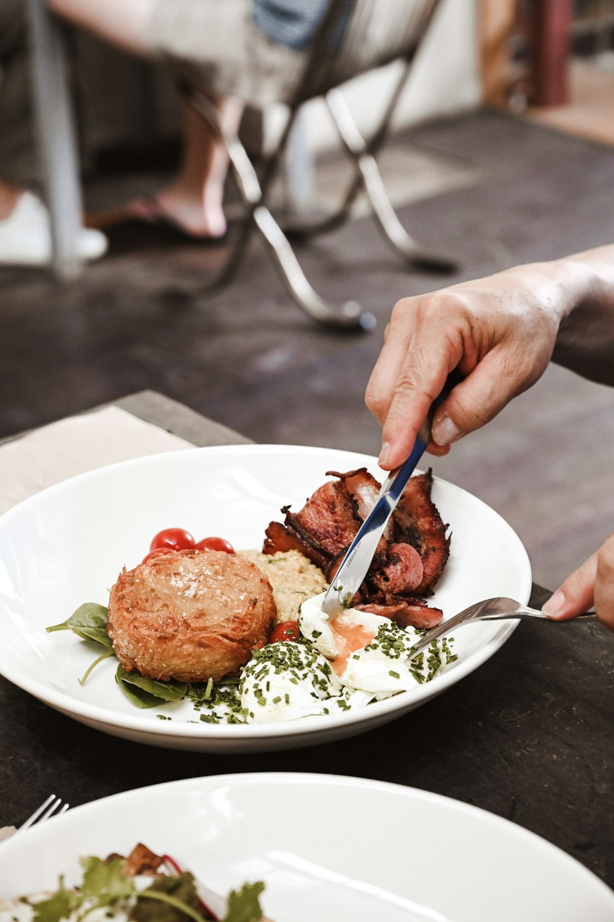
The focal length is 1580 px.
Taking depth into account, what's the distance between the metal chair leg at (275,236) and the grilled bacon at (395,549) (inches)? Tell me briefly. Estimated: 52 inches.
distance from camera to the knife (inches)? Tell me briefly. About 32 inches.
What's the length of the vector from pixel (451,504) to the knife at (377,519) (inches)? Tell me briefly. 3 inches
